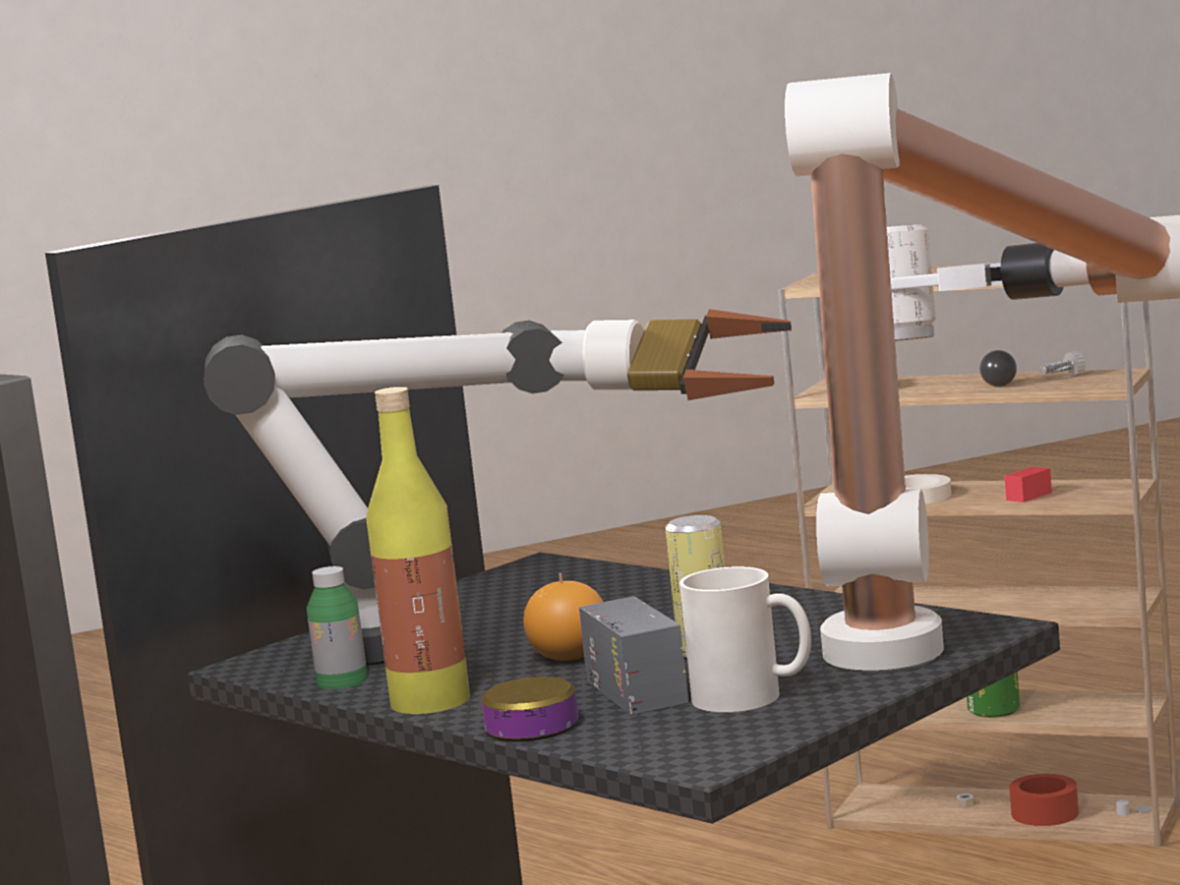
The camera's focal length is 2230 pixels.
Depth to the bottle at (414,572), please.
6.7ft.
Estimate how far from the lens the can at (530,709) is.
6.4ft.
longest dimension the bottle at (414,572)
1.0ft.
